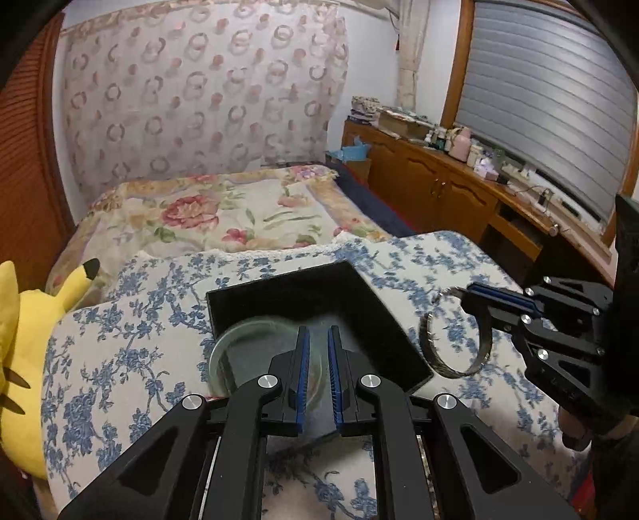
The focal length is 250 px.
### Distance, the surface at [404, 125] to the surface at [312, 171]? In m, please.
0.789 m

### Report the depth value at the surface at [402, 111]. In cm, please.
146.5 cm

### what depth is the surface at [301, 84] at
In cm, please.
151.6 cm

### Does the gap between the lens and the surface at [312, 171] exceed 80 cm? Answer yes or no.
Yes

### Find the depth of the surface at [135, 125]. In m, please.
1.154 m

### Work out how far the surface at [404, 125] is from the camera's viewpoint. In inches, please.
55.3 in

